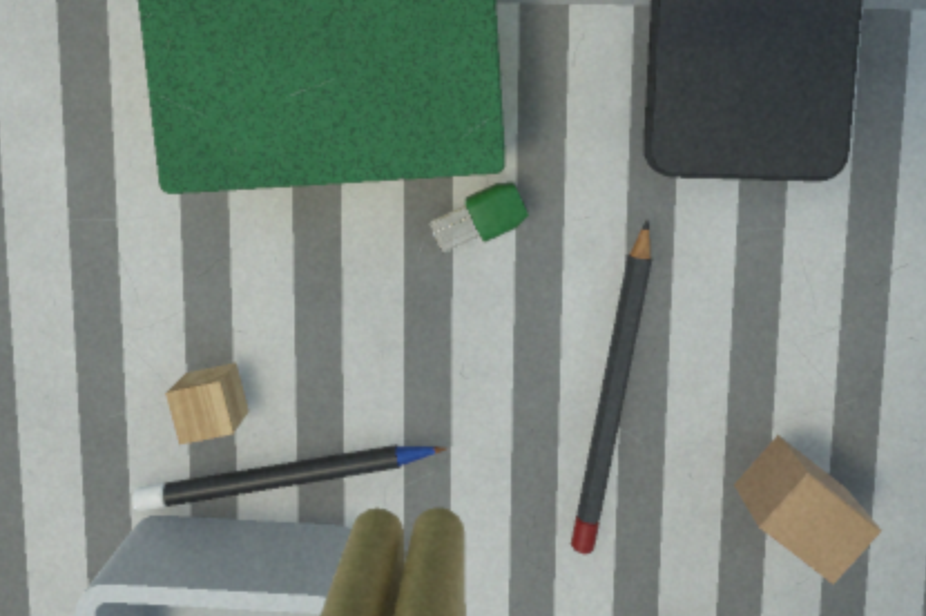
| axial distance tip to the pencil at x=612, y=393 | 0.222 m |
| axial distance tip to the pen at x=280, y=476 | 0.223 m |
| axial distance tip to the cube at x=208, y=402 | 0.209 m |
| axial distance tip to the tray at x=206, y=576 | 0.194 m |
| axial distance tip to the sponge at x=322, y=68 | 0.182 m |
